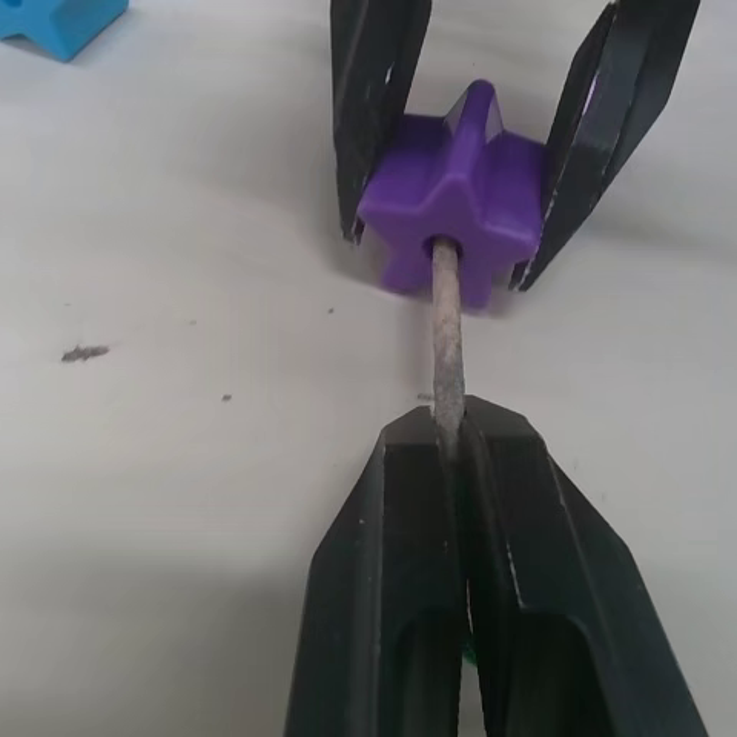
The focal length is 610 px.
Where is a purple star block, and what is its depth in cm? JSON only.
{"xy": [456, 177], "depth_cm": 9.7}
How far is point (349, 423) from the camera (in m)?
0.104
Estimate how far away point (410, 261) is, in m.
0.113
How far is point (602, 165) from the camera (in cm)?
10.3
